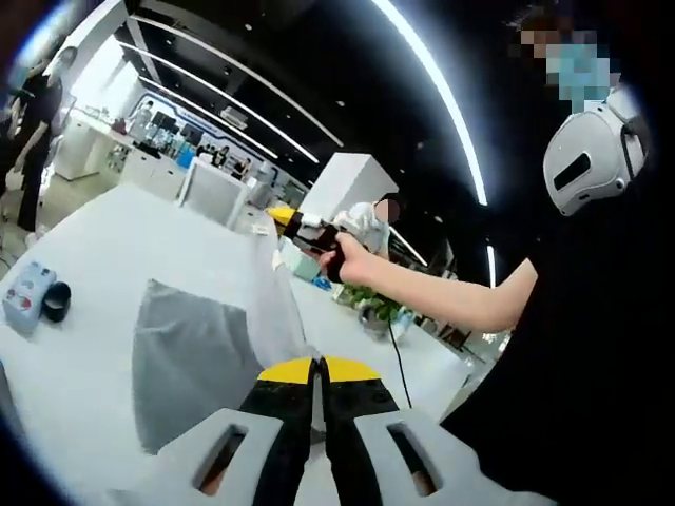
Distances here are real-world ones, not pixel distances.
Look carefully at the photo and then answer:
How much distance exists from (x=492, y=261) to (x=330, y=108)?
4291 millimetres

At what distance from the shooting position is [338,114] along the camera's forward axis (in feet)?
9.986

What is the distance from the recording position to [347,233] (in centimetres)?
40.7

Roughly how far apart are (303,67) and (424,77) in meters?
1.702

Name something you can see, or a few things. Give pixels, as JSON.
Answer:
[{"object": "light blue pack", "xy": [25, 293]}, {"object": "small dark cup", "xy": [56, 302]}, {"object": "white table", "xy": [95, 264]}]

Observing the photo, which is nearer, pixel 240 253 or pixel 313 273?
pixel 240 253

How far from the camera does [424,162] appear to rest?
2910mm

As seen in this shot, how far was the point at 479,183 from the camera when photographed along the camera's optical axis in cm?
204.7

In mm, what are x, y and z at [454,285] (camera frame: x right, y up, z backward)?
(204, -46, -314)

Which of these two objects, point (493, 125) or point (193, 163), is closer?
point (193, 163)

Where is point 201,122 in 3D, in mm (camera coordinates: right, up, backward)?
(-3509, 3767, -4755)

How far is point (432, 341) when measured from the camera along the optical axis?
1556 millimetres

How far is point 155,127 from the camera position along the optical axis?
133.20 inches

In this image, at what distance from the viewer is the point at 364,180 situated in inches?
142.35

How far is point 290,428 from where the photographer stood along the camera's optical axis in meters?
0.055

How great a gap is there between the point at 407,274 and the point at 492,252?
446.0cm

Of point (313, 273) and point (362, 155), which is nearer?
point (313, 273)

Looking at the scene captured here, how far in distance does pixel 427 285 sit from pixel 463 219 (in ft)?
13.161
